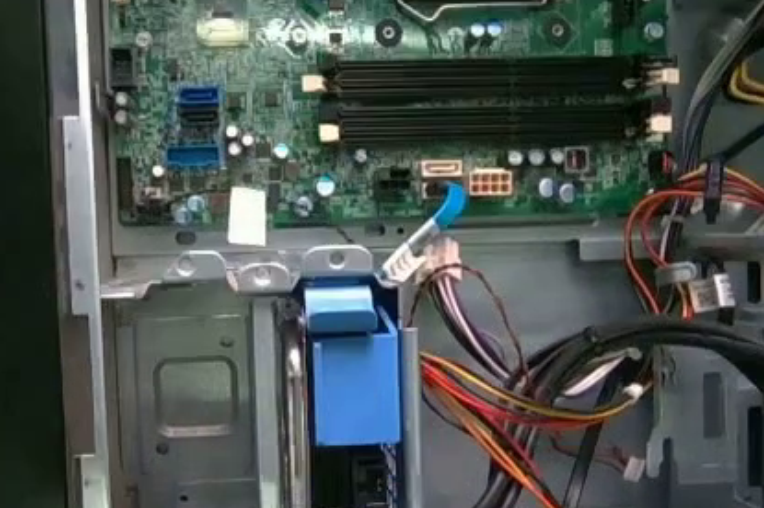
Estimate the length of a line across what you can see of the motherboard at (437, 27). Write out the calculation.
Physical size ≈ 24.1 cm
Edge pixels: (111, 27), (665, 27)
Size in pixels = 665 − 111 = 554 px
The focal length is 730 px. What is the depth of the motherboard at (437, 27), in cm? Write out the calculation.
Depth = focal length × physical size ÷ size in pixels = 730 × 24.1 ÷ 554 = 31.8 cm
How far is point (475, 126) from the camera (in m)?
0.312
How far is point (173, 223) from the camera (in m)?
0.312
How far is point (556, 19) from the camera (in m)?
0.317
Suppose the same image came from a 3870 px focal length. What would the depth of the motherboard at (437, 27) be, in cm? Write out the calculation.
Depth = focal length × physical size ÷ size in pixels = 3870 × 24.1 ÷ 554 = 168.4 cm
